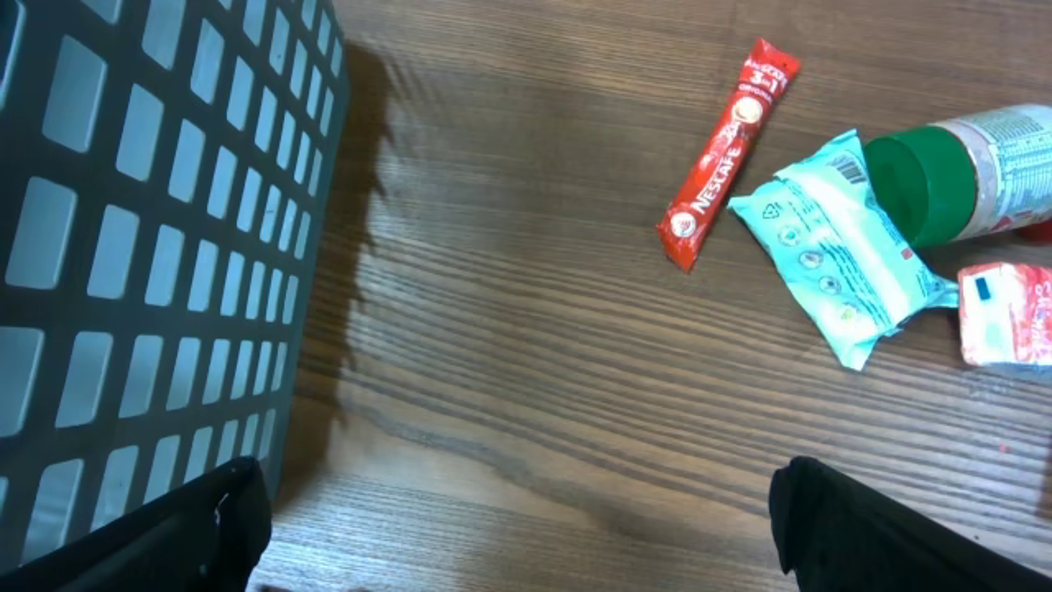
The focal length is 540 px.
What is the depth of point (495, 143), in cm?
35.0
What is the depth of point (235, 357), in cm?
23.3
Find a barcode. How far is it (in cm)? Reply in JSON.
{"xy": [845, 163], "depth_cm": 30.2}
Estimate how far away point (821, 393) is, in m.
0.320
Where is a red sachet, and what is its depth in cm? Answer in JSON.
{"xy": [773, 66], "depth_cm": 33.4}
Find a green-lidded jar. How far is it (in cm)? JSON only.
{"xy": [959, 170], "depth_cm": 26.5}
